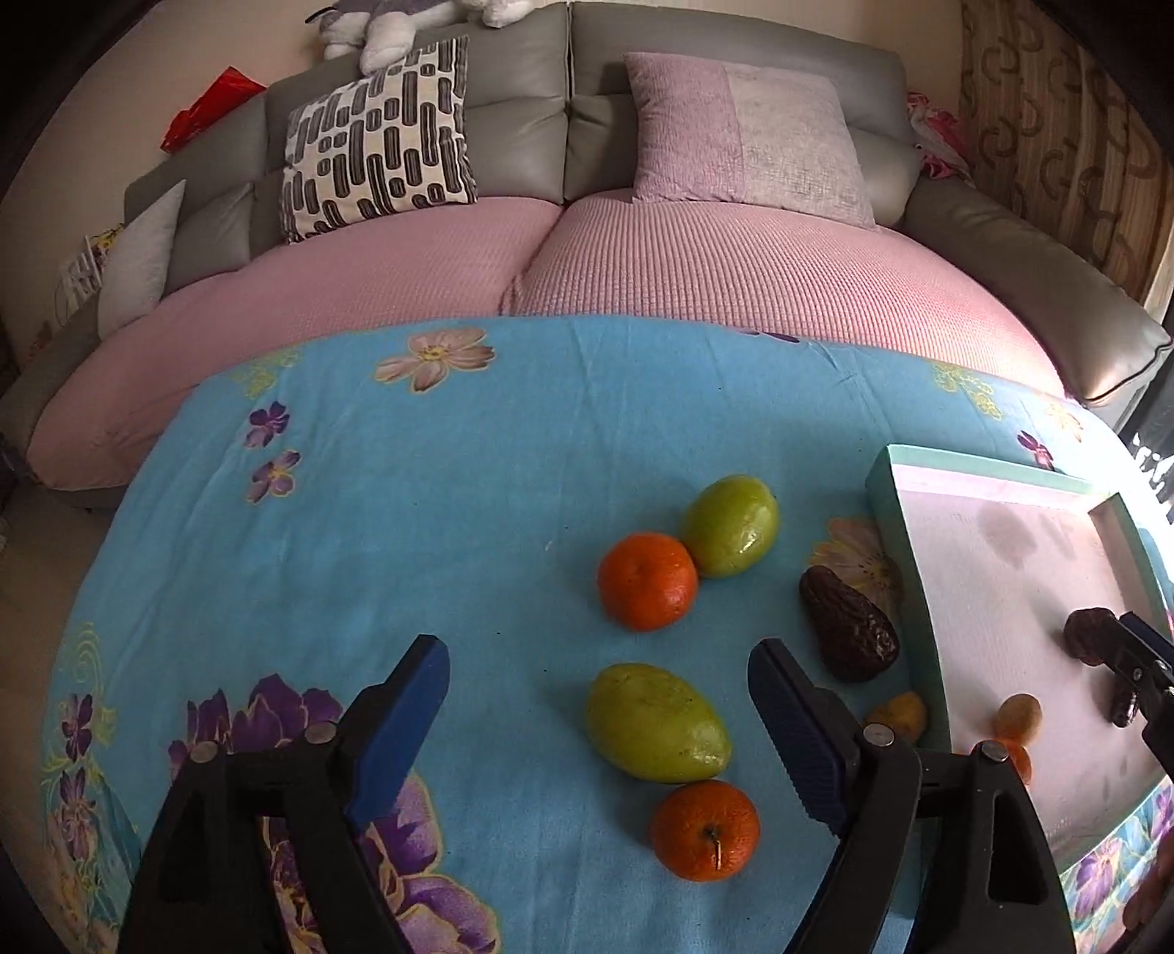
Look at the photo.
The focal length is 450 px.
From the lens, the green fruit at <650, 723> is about 0.129 m away.
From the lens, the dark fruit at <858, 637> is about 0.147 m away.
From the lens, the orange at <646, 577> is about 0.165 m away.
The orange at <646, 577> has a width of 0.038 m.
